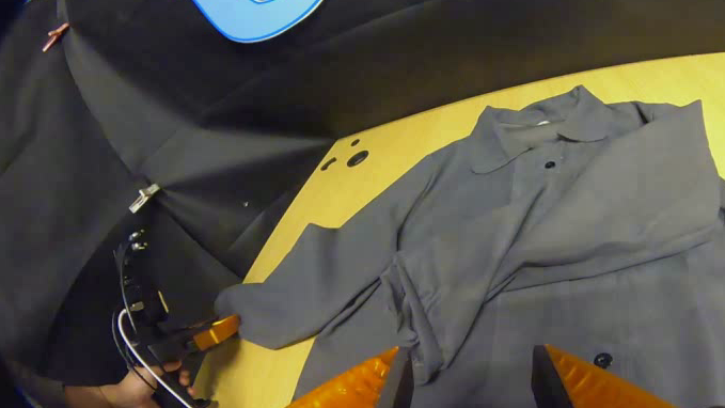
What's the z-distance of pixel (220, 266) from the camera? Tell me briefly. Pixel (220, 266) sits 0.93 m from the camera.
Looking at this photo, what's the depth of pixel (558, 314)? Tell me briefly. The estimated depth of pixel (558, 314) from the camera is 0.23 m.
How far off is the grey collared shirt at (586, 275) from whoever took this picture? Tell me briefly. Measured from the camera, the grey collared shirt at (586, 275) is 0.24 m away.
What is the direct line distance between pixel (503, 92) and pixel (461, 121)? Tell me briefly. The distance separating pixel (503, 92) and pixel (461, 121) is roughly 0.12 m.
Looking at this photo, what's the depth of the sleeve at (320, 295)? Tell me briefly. The sleeve at (320, 295) appears at a camera distance of 0.43 m.
